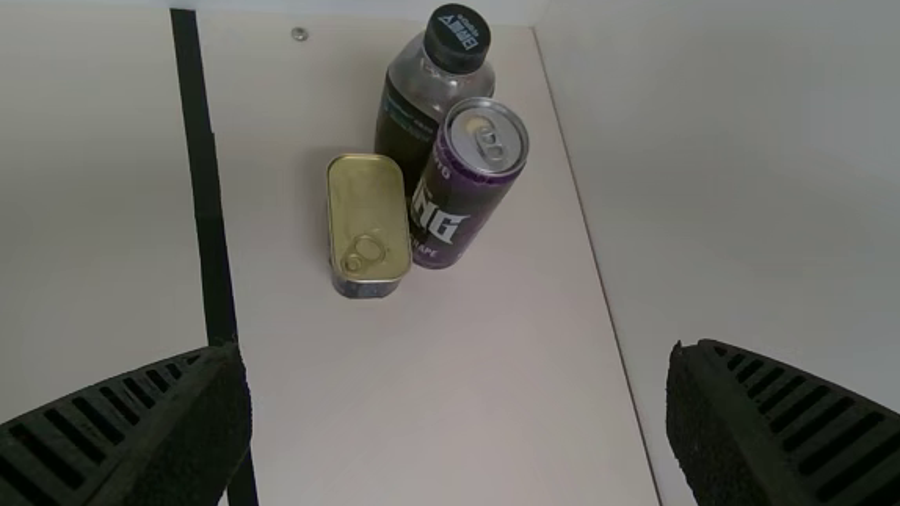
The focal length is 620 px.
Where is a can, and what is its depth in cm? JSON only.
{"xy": [482, 141], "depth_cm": 37.1}
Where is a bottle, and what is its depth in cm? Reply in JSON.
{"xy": [441, 69], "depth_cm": 38.4}
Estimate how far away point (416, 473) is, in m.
0.449
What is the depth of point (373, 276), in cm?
43.4
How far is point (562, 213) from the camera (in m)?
0.558
